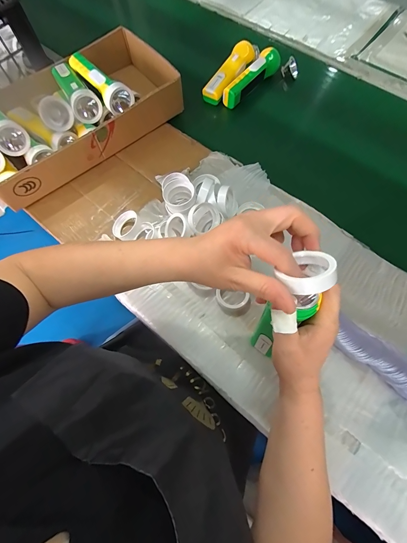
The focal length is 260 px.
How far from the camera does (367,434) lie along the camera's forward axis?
0.347 m

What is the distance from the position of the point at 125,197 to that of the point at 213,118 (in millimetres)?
311

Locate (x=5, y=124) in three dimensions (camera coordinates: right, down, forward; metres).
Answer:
(-0.323, -0.240, 0.421)

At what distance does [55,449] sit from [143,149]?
53.4 cm

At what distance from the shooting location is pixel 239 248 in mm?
234

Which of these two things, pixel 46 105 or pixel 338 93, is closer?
pixel 46 105

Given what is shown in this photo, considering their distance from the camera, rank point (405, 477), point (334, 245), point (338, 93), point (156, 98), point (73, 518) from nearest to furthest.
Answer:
point (73, 518) → point (405, 477) → point (334, 245) → point (156, 98) → point (338, 93)

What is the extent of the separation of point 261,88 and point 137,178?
1.305ft

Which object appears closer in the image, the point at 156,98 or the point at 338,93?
the point at 156,98

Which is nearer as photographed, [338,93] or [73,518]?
[73,518]

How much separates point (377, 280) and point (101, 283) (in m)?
0.423

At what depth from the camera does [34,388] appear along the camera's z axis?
0.647 feet

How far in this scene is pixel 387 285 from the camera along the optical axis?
1.379 ft

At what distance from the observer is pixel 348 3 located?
0.719 m

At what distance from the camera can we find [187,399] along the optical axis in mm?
333

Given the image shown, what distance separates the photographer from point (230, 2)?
0.735 meters

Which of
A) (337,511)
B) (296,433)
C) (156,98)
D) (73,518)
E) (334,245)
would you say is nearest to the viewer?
(73,518)

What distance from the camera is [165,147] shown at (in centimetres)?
54.3

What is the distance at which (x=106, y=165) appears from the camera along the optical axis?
0.528 metres

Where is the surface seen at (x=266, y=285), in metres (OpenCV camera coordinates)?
(0.055, 0.012, 0.226)

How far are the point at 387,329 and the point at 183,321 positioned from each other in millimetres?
314

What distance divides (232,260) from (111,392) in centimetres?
15.7

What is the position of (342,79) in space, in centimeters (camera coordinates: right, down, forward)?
(34.0, -46.9, 63.1)
